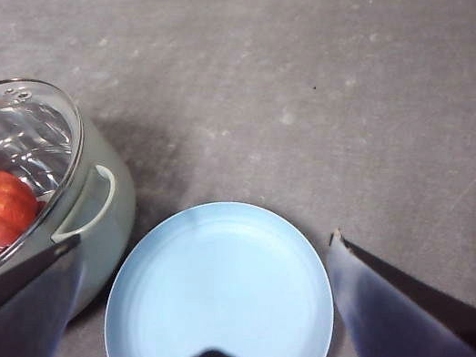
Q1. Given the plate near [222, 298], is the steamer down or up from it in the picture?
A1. up

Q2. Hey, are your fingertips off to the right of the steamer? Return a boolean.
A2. True

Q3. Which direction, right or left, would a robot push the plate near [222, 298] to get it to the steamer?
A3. left

